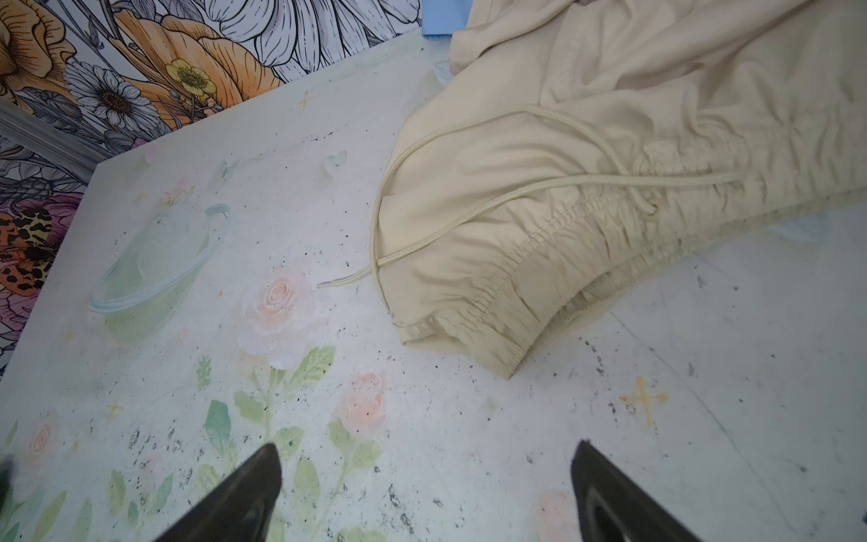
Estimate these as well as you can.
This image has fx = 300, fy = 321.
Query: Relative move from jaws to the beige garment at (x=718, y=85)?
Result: Right: 16.6 cm, up: 10.4 cm, forward: 13.5 cm
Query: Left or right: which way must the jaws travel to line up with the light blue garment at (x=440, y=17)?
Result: Right
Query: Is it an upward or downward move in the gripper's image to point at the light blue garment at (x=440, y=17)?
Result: Up
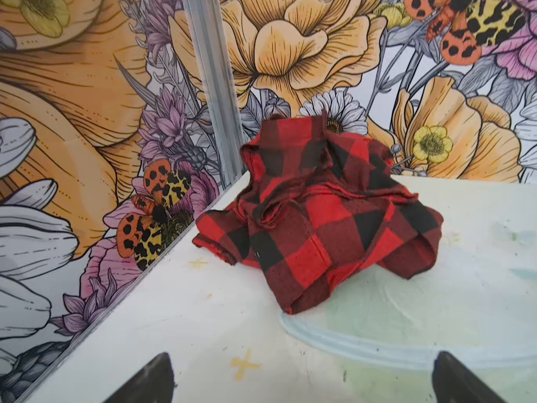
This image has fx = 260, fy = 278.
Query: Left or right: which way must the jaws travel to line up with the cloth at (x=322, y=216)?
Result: Right
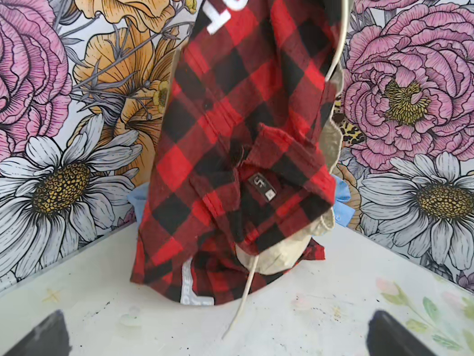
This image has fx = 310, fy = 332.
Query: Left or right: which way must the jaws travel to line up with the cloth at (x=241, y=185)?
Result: Right
